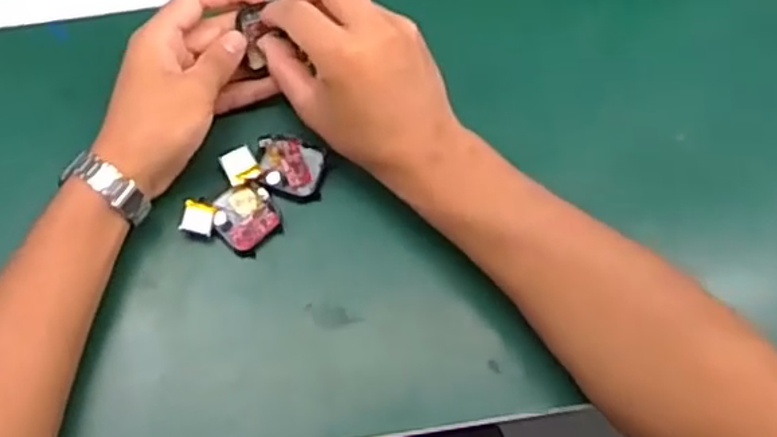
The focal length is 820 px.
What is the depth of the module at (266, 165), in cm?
51.2
